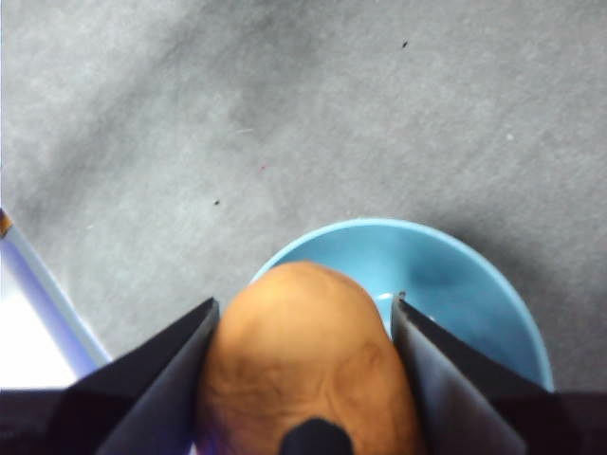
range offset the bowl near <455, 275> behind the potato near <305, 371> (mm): 81
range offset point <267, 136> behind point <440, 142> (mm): 39
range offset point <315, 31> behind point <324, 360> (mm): 192
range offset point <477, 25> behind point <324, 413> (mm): 161
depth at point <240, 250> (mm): 251
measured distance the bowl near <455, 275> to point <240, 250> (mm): 129
